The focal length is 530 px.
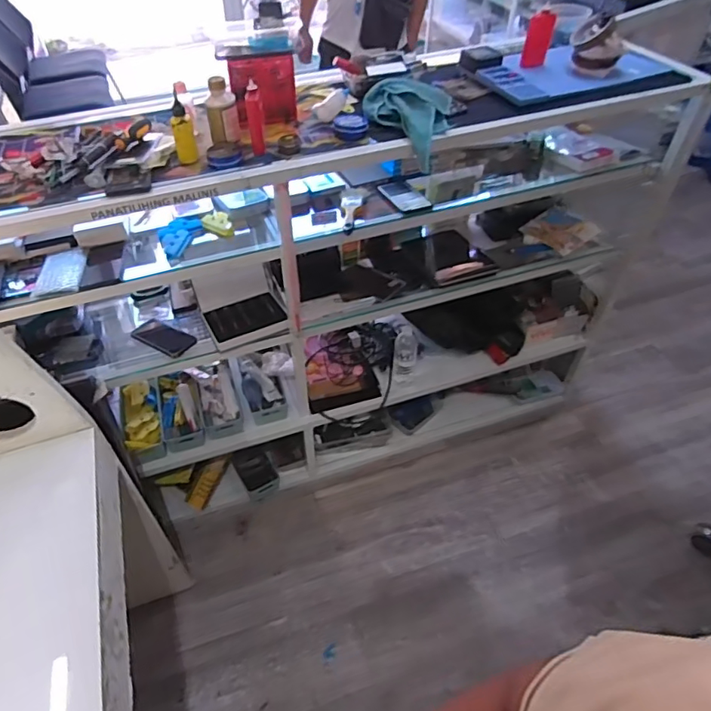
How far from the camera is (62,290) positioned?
0.945 m

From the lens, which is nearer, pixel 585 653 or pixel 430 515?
pixel 585 653

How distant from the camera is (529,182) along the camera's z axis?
53.26 inches

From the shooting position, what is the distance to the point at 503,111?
0.987 meters

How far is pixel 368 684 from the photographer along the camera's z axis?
1314mm

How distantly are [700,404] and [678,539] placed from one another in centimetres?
45.0

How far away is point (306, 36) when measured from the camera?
204.8 cm

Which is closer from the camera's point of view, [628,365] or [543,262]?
[543,262]

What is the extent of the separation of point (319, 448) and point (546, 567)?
2.236ft

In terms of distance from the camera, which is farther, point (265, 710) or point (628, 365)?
point (628, 365)

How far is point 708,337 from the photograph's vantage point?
6.736 ft

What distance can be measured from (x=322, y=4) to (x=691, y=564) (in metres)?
2.160

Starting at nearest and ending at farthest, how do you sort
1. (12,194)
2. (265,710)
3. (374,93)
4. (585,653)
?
(585,653) → (12,194) → (374,93) → (265,710)

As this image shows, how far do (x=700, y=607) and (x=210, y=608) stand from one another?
1208 mm

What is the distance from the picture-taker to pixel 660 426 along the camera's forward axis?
1.750 m

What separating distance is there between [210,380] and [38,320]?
1.480 feet

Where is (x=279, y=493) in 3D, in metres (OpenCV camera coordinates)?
(-0.233, 0.403, 1.594)

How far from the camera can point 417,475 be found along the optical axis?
5.456 feet

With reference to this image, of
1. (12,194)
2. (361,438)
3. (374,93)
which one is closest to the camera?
(12,194)

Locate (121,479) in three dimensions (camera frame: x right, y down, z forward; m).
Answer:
(-0.444, 0.231, 0.980)

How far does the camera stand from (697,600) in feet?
4.732

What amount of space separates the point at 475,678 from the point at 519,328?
890 millimetres

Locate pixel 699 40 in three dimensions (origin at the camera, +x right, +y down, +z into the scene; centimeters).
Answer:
(103.8, -96.5, 163.8)
